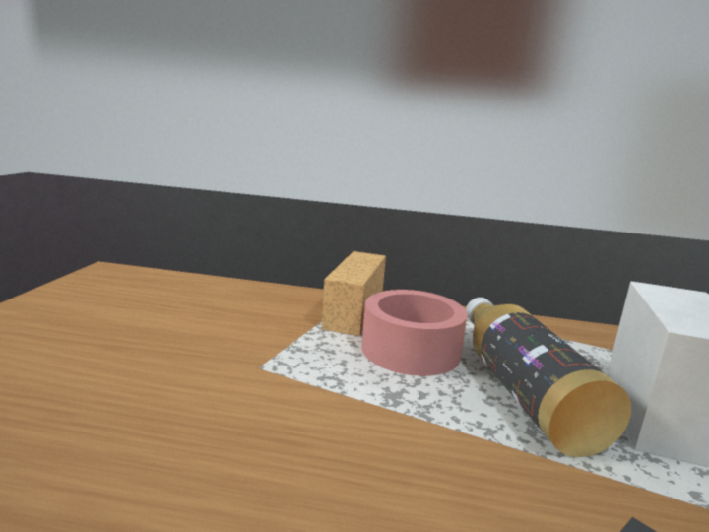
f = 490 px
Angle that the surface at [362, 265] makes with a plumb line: 90 deg
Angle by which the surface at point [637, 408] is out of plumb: 0 deg
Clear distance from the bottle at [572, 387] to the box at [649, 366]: 1.6 cm
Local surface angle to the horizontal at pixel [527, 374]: 67 deg
